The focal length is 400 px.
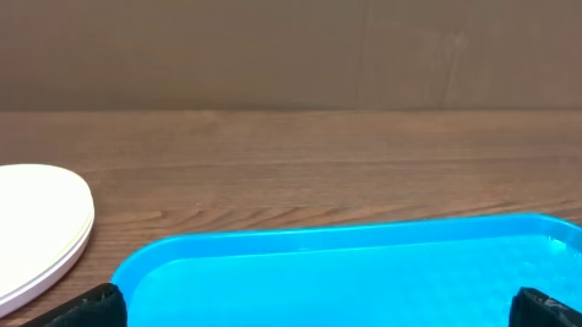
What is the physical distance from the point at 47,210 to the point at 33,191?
0.02 meters

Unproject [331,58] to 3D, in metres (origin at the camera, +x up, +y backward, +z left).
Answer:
(0.154, -0.580, -0.060)

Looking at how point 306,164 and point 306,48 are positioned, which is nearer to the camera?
point 306,164

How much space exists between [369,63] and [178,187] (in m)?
0.33

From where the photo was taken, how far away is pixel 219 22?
0.55 metres

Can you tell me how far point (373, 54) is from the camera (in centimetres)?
57.8

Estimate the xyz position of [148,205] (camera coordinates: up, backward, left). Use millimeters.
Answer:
(-41, -404, 140)

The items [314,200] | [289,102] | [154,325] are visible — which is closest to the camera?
[154,325]

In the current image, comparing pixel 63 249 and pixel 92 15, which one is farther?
pixel 92 15

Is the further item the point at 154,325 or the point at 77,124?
the point at 77,124

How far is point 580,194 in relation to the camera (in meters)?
0.42

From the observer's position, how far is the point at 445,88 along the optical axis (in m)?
0.61

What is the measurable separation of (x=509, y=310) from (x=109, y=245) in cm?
33.0

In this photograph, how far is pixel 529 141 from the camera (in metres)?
0.54

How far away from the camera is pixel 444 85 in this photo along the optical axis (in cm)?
61.2

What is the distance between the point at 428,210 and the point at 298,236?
0.480 ft

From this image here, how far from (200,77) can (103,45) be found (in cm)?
13.5

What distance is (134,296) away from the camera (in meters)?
0.30

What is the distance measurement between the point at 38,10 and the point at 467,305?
614mm

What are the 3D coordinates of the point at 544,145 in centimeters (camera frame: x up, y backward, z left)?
(2.6, -52.7, -35.3)

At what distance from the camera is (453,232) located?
35.4 centimetres

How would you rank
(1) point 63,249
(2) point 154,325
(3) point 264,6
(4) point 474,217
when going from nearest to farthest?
(2) point 154,325
(1) point 63,249
(4) point 474,217
(3) point 264,6

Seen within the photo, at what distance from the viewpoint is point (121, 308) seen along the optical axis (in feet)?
0.32
